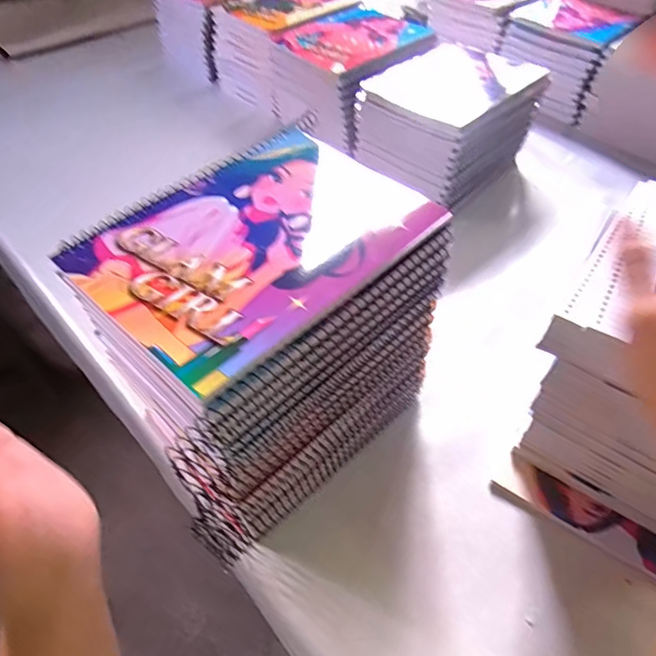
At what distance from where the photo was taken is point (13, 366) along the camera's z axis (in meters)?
1.202

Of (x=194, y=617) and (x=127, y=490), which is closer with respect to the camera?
(x=194, y=617)

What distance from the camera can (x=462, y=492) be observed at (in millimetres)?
397

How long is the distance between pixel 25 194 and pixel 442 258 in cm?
93.3

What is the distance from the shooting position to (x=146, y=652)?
100.6 centimetres

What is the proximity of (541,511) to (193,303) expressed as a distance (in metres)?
0.313

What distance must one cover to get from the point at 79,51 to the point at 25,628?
3.521 ft

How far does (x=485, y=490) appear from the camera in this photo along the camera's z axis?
0.397 m

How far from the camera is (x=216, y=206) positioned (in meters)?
0.315

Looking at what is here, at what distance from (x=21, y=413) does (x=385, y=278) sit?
1.277 m

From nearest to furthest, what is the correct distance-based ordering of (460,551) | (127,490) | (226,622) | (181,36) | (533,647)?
(533,647)
(460,551)
(181,36)
(226,622)
(127,490)

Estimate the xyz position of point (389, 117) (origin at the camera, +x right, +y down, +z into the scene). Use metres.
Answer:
(0.074, -0.257, 0.602)

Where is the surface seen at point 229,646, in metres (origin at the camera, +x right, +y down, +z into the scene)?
(-0.207, 0.668, 1.014)

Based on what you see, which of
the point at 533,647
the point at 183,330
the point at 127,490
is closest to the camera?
the point at 183,330

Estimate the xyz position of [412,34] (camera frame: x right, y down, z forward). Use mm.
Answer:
(122, -422, 711)

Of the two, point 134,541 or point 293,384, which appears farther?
point 134,541

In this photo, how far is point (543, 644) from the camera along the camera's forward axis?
32.6 centimetres

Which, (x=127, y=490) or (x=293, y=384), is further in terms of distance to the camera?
(x=127, y=490)

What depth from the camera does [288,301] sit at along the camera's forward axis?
0.260 metres

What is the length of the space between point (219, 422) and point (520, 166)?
0.630m

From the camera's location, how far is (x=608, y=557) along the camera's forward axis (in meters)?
0.356

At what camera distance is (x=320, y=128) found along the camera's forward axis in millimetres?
699

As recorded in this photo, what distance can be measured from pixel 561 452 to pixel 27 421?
4.193 feet
